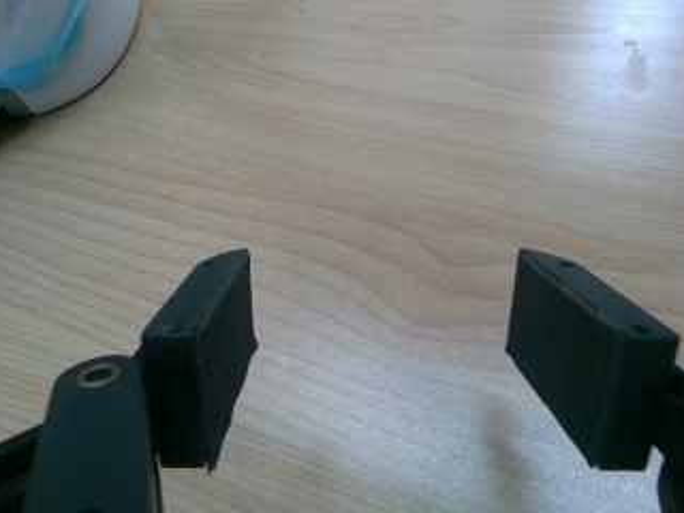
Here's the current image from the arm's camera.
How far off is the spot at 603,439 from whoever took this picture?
Maybe 0.073 m.
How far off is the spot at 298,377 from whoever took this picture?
Maybe 0.144 m.
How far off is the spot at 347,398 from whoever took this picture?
Maybe 0.137 m.
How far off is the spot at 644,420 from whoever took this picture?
Maybe 0.070 m.
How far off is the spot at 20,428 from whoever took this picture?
Maybe 0.145 m.
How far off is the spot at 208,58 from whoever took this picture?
Maybe 0.271 m.
